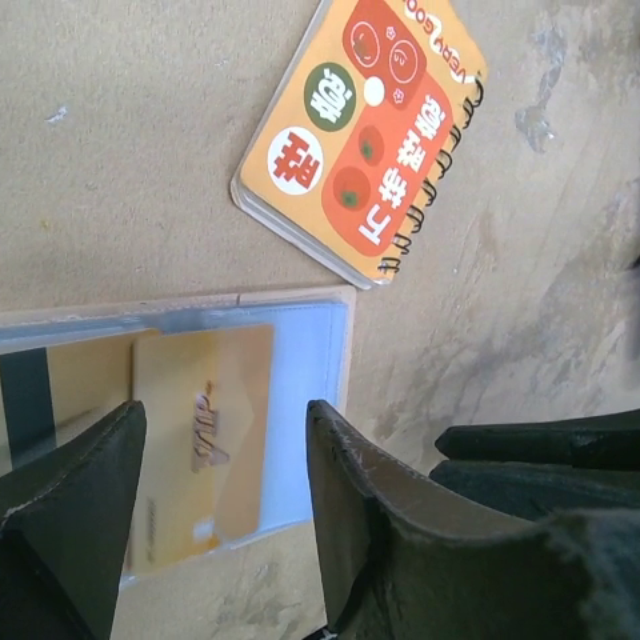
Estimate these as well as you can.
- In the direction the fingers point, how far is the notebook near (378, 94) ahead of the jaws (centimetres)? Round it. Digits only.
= 11
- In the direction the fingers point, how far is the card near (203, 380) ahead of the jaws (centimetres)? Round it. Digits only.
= 3
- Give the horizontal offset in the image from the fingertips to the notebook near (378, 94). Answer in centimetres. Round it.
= right by 5
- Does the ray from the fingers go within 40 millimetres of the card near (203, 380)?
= Yes.
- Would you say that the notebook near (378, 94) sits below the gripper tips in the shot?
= No.
